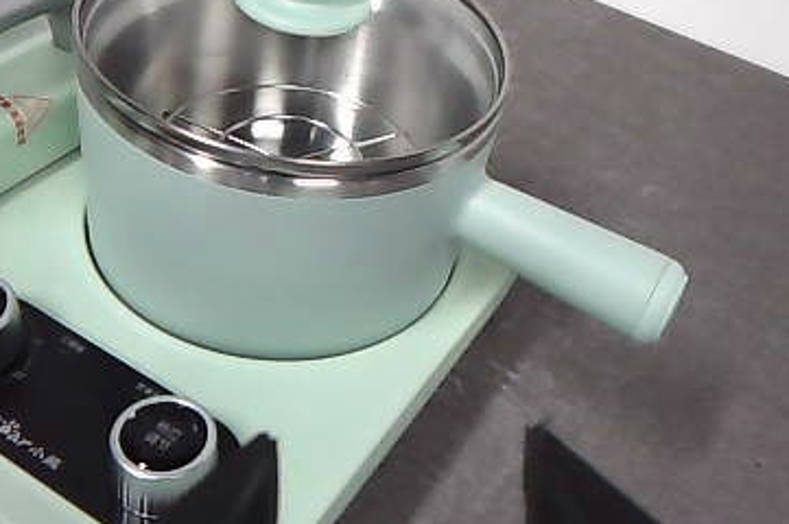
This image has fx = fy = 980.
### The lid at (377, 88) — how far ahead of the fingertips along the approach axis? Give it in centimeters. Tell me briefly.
About 29.4cm.

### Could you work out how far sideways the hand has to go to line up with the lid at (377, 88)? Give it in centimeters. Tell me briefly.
About 0.9cm left.

